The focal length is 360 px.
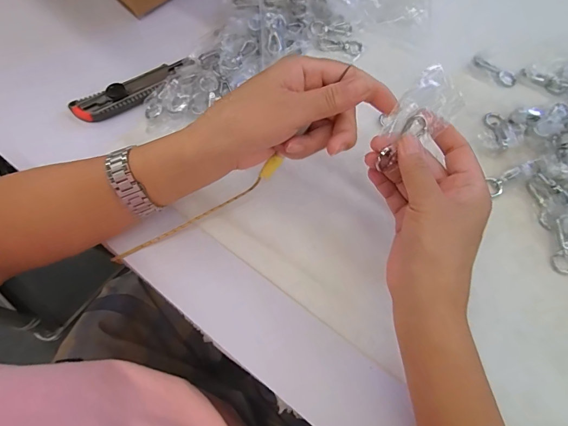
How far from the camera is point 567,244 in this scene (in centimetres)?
34.8

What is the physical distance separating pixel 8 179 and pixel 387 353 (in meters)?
0.371

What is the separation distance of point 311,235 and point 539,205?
241 mm

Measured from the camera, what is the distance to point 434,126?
30.6 centimetres

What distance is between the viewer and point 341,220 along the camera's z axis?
36.3 centimetres

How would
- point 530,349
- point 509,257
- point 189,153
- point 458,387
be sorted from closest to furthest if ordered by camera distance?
point 458,387 < point 189,153 < point 530,349 < point 509,257

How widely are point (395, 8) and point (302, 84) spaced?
266 mm

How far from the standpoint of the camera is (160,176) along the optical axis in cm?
30.0

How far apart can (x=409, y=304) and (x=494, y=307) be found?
0.141 m

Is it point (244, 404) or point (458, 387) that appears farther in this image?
point (244, 404)

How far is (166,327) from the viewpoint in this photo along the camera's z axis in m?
0.492

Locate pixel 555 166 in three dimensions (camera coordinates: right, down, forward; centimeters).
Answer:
(27.6, -4.8, 36.1)

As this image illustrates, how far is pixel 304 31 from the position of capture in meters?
0.463

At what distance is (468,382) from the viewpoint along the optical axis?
0.757 feet

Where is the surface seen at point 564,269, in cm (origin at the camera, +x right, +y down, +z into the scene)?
(27.4, 5.5, 34.8)

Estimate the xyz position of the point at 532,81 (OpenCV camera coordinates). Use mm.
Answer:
(298, -158, 426)

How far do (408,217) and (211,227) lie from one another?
19.1cm

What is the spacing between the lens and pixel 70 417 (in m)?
0.255

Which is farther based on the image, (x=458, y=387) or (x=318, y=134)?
(x=318, y=134)

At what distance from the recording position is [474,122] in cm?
41.9

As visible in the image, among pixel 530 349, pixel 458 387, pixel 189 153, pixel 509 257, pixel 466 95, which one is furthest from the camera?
pixel 466 95

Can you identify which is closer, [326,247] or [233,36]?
[326,247]

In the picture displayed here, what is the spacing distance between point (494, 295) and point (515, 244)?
60 mm
